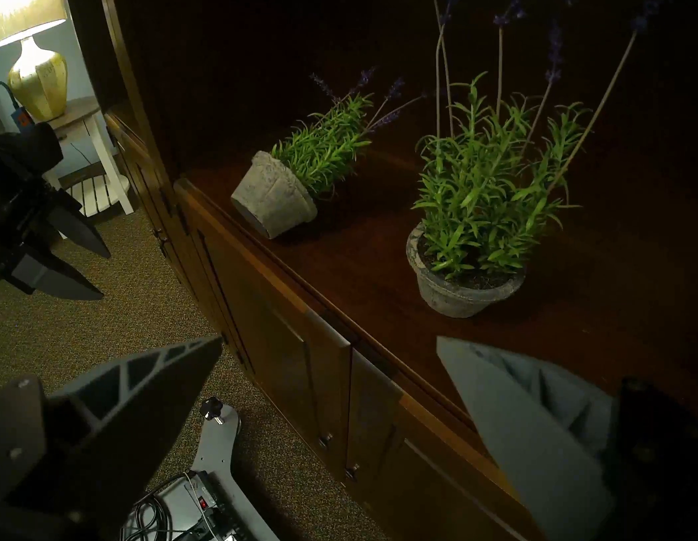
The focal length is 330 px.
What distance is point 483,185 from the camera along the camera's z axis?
0.672ft

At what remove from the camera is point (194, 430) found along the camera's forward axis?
0.918m

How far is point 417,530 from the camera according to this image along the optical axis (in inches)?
18.35

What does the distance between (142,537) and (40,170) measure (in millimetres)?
863

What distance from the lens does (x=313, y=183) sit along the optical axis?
344mm

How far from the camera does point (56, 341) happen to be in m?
1.101

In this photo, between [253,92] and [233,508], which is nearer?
[253,92]

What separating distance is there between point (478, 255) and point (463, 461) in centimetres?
15.7

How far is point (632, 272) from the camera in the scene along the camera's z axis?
0.343m

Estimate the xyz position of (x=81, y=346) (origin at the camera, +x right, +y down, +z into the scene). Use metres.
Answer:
(-1.033, 0.307, 1.094)

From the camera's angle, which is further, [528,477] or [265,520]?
[265,520]

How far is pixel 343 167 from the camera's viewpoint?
347 millimetres

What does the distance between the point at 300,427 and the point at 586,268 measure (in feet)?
2.071

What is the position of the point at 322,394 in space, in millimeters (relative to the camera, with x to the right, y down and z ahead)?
(-35, 169, 434)

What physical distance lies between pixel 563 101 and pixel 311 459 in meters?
0.979

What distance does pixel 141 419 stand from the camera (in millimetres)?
67

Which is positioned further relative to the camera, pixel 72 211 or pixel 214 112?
pixel 214 112

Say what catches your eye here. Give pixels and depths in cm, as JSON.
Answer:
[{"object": "toppled fake plant", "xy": [301, 176], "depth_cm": 33.8}]
